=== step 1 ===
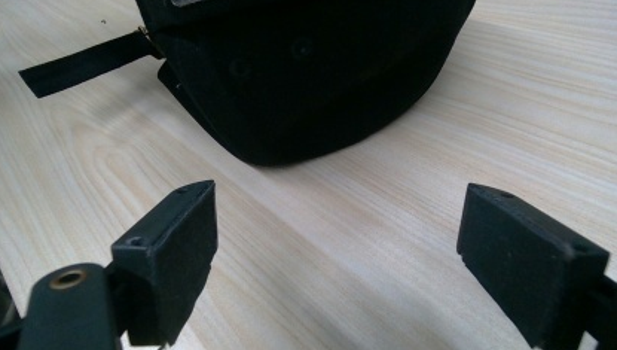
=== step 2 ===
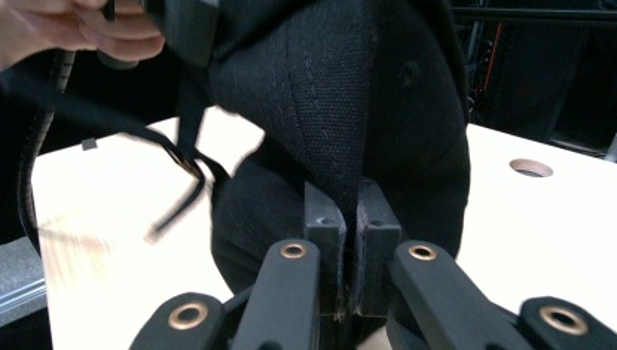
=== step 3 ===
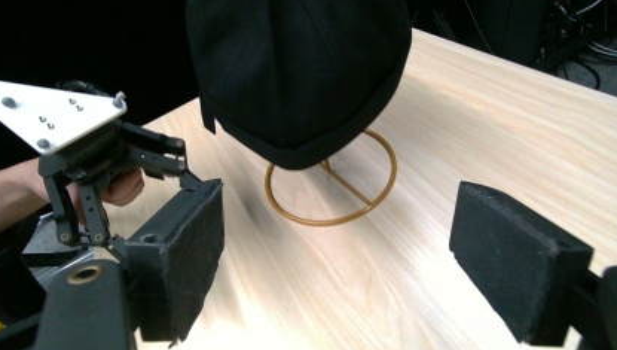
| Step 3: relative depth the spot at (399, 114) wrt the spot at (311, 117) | 0.215 m |
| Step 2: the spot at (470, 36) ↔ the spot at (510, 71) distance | 0.292 m |
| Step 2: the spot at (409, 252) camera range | 0.070 m |
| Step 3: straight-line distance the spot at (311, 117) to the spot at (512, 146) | 0.259 m |
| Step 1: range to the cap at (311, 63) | 0.133 m |
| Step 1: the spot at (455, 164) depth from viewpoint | 0.159 m |
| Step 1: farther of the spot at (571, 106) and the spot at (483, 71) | the spot at (483, 71) |
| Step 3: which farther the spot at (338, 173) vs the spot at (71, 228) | the spot at (338, 173) |
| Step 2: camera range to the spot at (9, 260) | 1.147 m |
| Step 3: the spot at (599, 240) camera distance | 0.268 m |
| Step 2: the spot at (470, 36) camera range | 1.597 m |
